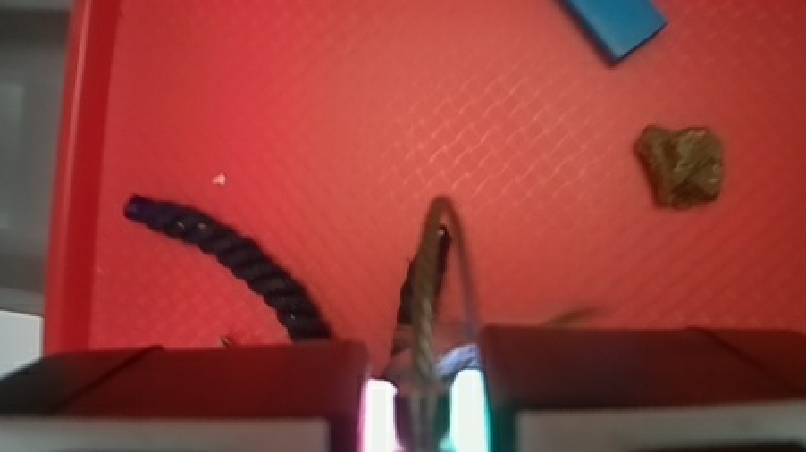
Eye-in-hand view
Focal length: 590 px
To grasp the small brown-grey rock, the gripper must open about 3.1 centimeters.
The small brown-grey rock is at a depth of 24.8 centimeters.
